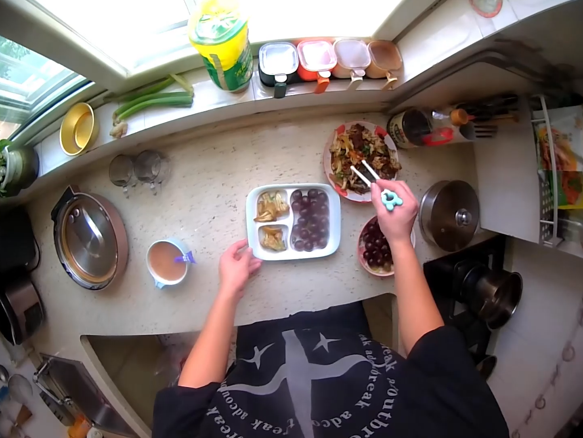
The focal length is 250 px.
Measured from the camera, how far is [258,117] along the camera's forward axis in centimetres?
55.1

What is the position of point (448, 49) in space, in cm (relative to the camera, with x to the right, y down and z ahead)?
(24.6, -27.0, 26.8)

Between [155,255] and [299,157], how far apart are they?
446 mm

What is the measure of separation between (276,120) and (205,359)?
0.542 m

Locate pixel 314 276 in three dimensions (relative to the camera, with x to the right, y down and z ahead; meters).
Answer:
(0.062, 0.158, 0.668)

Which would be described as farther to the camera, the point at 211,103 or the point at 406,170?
the point at 406,170

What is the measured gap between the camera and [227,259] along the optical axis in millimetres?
558

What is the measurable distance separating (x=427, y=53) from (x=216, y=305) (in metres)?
0.623

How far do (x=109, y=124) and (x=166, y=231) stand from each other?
1.044 feet

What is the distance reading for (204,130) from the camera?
1.772 feet

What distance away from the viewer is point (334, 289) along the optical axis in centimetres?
67.7

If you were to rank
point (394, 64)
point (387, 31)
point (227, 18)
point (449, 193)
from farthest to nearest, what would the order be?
point (449, 193) > point (394, 64) > point (387, 31) > point (227, 18)

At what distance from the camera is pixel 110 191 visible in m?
0.576

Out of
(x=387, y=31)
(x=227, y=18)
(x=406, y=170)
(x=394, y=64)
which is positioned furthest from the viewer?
(x=406, y=170)

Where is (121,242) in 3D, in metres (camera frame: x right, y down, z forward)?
(-0.467, 0.064, 0.566)

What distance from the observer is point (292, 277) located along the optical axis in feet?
2.181

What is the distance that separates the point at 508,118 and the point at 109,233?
1.082 metres

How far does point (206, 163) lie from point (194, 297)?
36.1 centimetres

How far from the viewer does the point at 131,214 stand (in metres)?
0.595

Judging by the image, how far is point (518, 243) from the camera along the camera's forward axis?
66.6cm

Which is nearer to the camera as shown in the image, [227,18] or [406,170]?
[227,18]

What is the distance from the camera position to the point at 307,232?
24.75 inches

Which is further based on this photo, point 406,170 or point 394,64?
point 406,170
